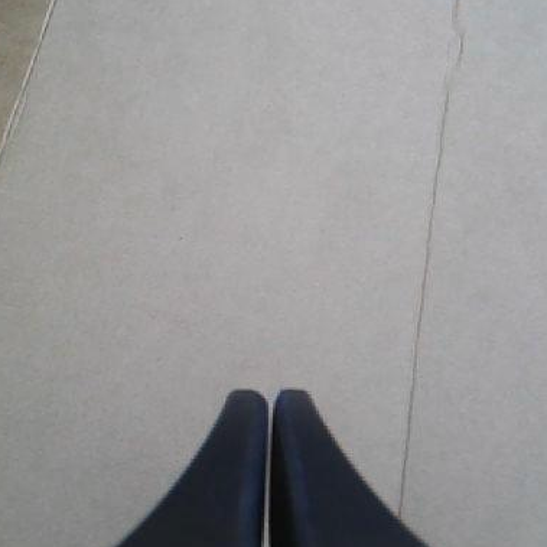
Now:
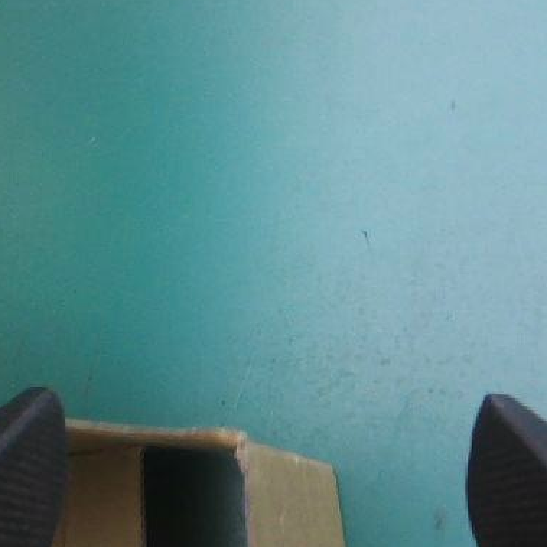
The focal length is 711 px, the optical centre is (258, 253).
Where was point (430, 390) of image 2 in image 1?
out of view
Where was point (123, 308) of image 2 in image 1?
out of view
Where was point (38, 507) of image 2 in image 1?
on the gripper
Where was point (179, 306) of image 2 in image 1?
out of view
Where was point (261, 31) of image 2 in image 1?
out of view
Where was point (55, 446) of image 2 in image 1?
on the gripper
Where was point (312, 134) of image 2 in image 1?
out of view
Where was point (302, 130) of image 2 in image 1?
out of view
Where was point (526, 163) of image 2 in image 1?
out of view
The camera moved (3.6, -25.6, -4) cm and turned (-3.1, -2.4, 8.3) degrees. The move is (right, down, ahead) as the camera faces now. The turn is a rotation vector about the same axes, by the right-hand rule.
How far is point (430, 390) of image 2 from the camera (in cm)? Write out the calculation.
Match in image 1: out of view, so can't triangulate
Depth ~ 35.7 cm
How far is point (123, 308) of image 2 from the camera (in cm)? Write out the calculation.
Match in image 1: out of view, so can't triangulate
Depth ~ 40.6 cm
